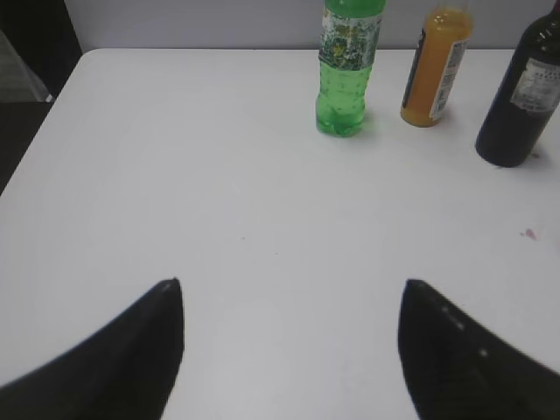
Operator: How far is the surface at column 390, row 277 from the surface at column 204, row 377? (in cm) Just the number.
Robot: 18.2
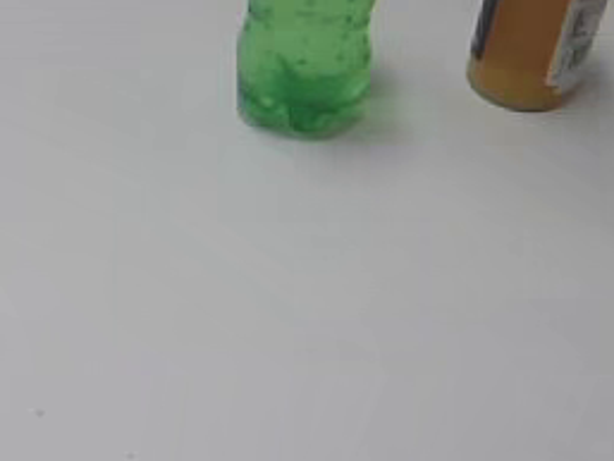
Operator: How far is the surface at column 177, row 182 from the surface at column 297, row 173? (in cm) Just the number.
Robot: 5.3
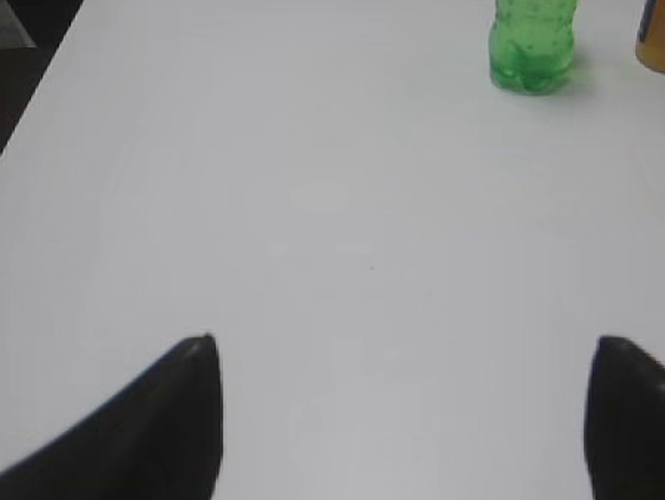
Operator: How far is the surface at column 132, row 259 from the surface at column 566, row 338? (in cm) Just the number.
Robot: 25.9
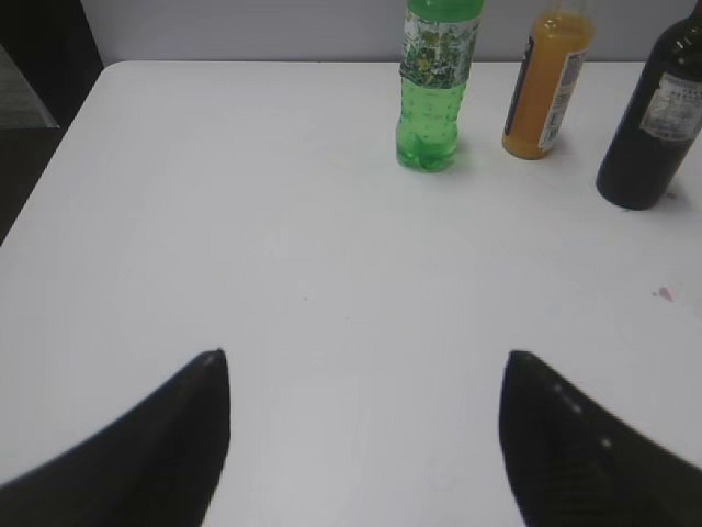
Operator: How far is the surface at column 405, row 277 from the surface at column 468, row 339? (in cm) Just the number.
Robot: 7.4
